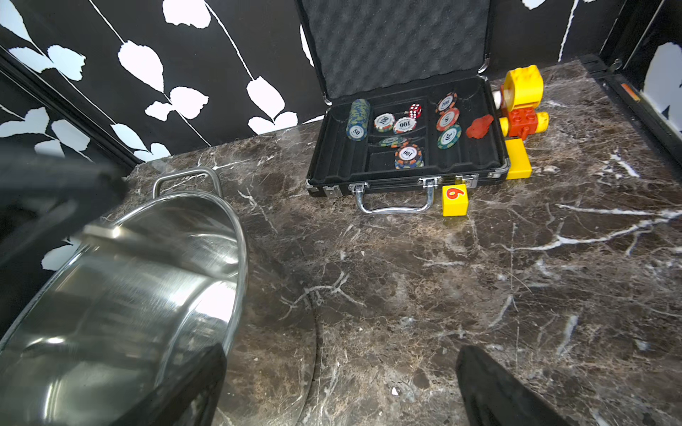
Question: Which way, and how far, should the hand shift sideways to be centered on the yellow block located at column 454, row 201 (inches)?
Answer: Right 6 in

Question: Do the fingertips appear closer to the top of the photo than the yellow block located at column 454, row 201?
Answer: No

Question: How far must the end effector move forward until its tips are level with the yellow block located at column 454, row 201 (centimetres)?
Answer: Around 21 cm

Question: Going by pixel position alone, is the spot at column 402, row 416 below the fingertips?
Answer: Yes

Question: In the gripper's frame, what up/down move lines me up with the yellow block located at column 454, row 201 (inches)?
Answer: Down 1 in

